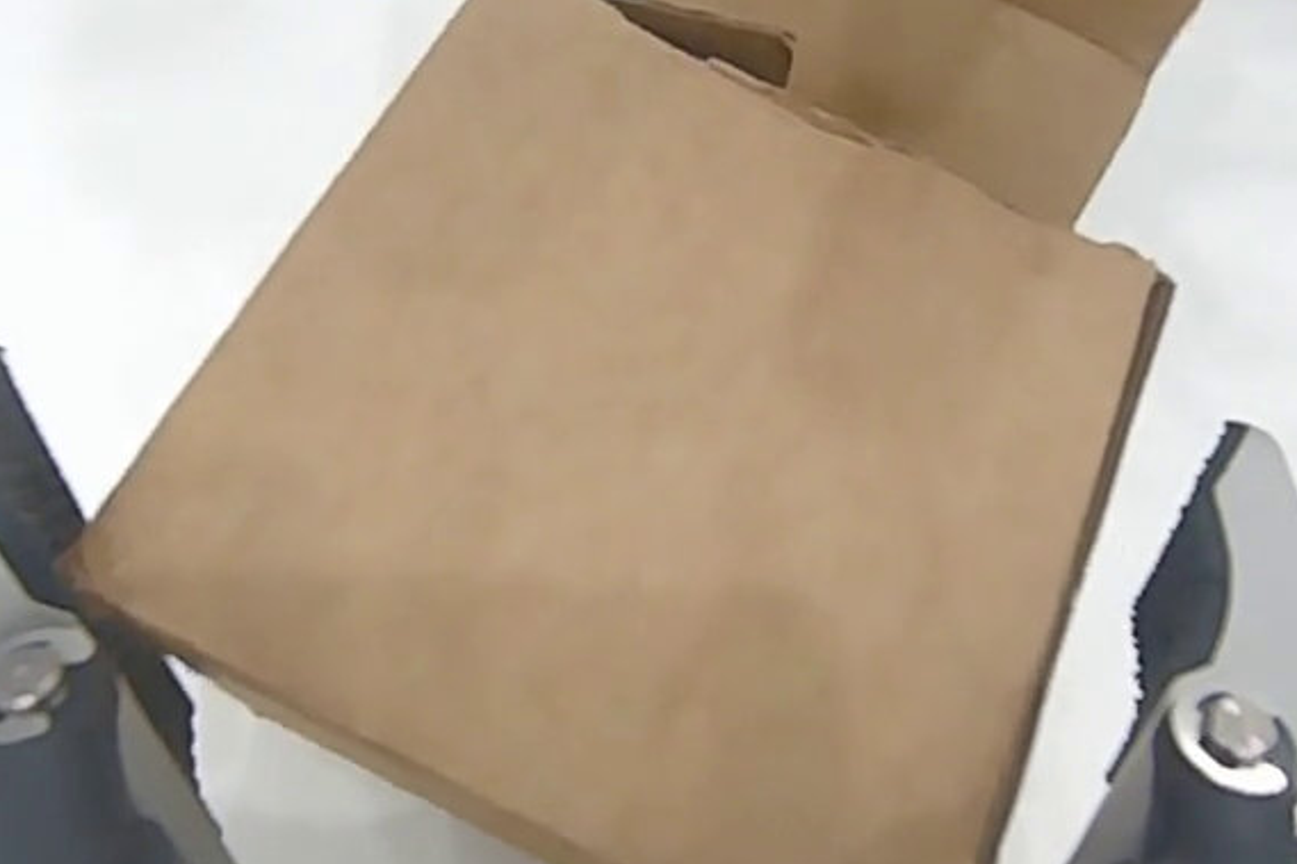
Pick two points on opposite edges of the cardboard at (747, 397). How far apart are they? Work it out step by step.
True size ≈ 8.4 cm
Opposite edges: (298, 232), (1094, 524)
Size in pixels = √((1094 − 298)² + (524 − 232)²) = 848 px
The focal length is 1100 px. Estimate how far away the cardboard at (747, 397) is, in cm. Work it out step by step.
Depth = focal length × true size ÷ size in pixels = 1100 × 8.4 ÷ 848 = 10.9 cm
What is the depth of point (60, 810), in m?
0.072
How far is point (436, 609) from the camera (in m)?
0.095
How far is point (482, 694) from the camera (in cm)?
9.2
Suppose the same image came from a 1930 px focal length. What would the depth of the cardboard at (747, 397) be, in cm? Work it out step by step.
Depth = focal length × true size ÷ size in pixels = 1930 × 8.4 ÷ 848 = 19.1 cm
